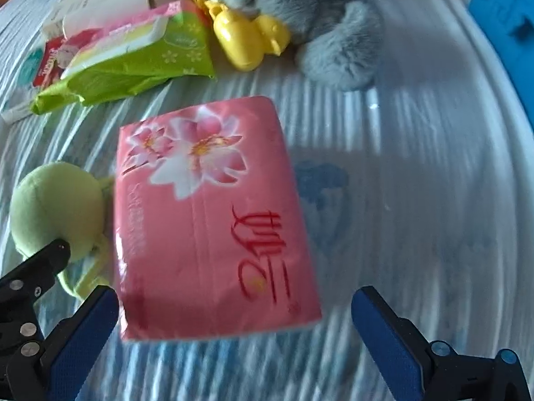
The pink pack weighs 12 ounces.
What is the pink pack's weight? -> The pink pack weighs 12 ounces.
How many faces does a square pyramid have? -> Five faces
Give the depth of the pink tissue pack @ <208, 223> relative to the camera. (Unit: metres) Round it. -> 0.11
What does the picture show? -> A pink pack with a flower design lies on a shiny, wrinkled surface between two gripper jaws, with a green plush toy and other items nearby.
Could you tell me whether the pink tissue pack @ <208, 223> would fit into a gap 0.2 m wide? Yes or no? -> Yes
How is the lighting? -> The lighting is rather dim and uneven, with some glare on the shiny surface.
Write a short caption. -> A robot gripper reaches toward a flowery pink pack among soft toys.
